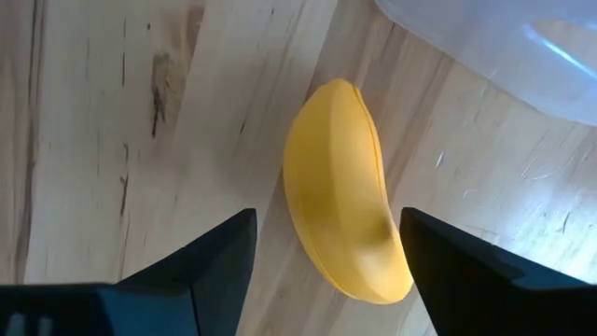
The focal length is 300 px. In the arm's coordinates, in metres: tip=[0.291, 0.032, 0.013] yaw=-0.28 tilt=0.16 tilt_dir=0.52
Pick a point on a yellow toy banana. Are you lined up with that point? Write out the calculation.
Yellow toy banana: pixel (340, 187)
Spot straight below the gripper: (331, 220)
Error right in the image ≈ 0.002 m
Error up in the image ≈ 0.014 m
Image right, in the arm's axes = (cos(yaw), sin(yaw)) = (cos(-0.28), sin(-0.28)) = (0.961, -0.276)
Image up, in the arm's axes = (-sin(yaw), cos(yaw)) = (0.276, 0.961)
Move = error right * image right + error up * image up = 0.002 * (0.961, -0.276) + 0.014 * (0.276, 0.961) = (0.006, 0.013) m
Target = tip + move = (0.291, 0.032) + (0.006, 0.013) = (0.297, 0.045) m
Length of the move = sqrt(0.006^2 + 0.013^2) = 0.014 m
Lined up (within 0.02 m)? 0.014 < 0.02, so yes
